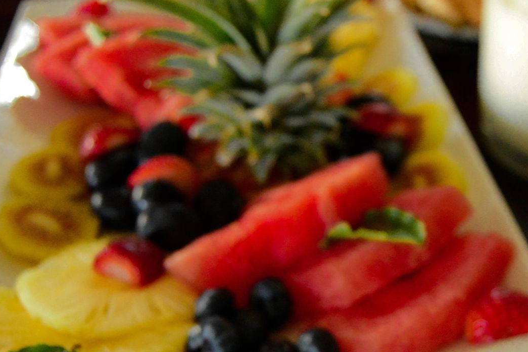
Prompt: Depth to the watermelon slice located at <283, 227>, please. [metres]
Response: 0.392

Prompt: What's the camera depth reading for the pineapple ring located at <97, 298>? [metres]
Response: 0.364

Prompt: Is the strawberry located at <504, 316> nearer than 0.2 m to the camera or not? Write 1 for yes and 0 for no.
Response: 0

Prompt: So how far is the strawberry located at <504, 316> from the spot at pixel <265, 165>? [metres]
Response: 0.135

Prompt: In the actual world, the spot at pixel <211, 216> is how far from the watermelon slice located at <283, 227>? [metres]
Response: 0.040

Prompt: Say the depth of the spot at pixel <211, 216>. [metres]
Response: 0.416

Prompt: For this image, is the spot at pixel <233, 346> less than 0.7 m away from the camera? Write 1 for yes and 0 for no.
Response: 1

